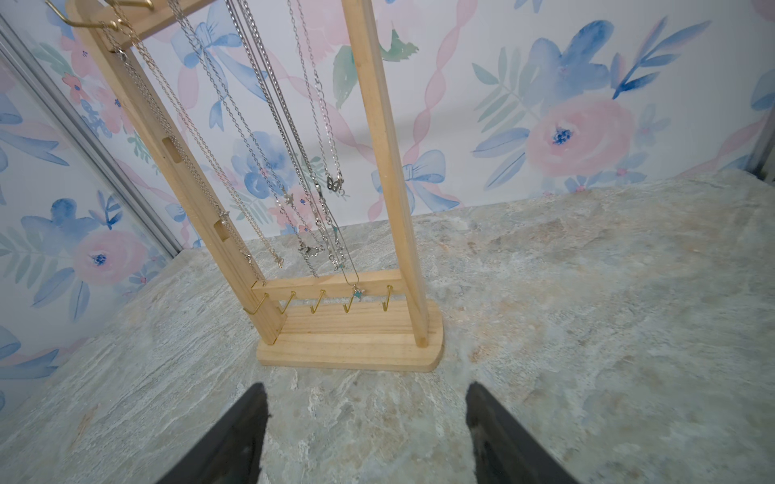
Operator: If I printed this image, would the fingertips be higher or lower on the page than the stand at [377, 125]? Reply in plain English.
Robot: In the image, the fingertips appear lower than the stand at [377, 125].
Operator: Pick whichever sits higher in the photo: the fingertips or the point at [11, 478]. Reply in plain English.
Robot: The fingertips are higher in the photo.
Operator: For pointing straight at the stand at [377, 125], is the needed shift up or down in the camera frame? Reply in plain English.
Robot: For the fingers to point right at the stand at [377, 125], the wrist-cam view says move up.
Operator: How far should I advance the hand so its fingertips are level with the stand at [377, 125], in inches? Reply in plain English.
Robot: The gripper's remaining advance to be level with the stand at [377, 125] is 5.8 in.
